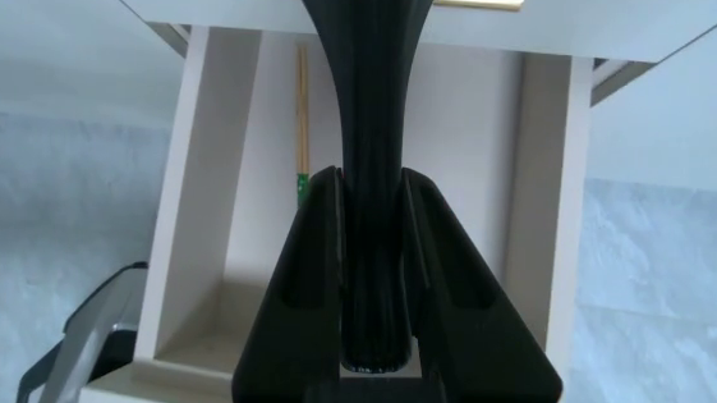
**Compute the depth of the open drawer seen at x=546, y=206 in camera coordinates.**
about 0.394 m

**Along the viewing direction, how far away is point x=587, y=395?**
about 0.862 m

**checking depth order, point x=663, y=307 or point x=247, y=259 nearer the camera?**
point x=247, y=259

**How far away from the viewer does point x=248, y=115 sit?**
about 0.509 m

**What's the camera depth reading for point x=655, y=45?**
about 0.314 m

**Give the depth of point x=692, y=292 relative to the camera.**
about 0.857 m

